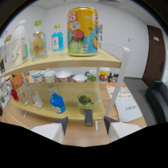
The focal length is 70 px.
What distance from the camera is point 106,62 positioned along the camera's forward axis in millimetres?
94

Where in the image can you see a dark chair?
(159,103)

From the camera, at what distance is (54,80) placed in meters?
0.604

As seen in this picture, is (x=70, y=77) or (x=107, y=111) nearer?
(x=107, y=111)

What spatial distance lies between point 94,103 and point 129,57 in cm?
229.5

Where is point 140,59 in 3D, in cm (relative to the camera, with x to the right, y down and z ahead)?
(195.5, -87.1, 171.6)

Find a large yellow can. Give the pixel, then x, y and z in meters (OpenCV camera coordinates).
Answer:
(83, 30), at (-0.001, -0.076, 0.079)

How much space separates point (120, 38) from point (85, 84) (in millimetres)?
1969

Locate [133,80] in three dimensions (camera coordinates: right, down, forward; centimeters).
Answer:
(170.2, -11.2, 200.8)

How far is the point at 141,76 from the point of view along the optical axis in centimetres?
210.0

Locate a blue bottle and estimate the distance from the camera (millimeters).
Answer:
(56, 103), 177 millimeters

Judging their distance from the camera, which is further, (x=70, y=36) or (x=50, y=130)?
(x=70, y=36)

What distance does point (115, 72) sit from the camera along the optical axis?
2086mm

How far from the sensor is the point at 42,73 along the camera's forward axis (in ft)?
1.873

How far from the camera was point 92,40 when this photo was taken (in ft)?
0.296

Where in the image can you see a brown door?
(155, 50)

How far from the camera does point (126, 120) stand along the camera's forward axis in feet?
0.973

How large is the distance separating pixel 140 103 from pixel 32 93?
1840mm

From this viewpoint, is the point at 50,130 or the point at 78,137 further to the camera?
the point at 78,137

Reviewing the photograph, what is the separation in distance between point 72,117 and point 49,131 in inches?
5.36

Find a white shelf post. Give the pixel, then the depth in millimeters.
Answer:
[119, 84], 110 millimeters

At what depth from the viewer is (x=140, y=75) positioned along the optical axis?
2080mm
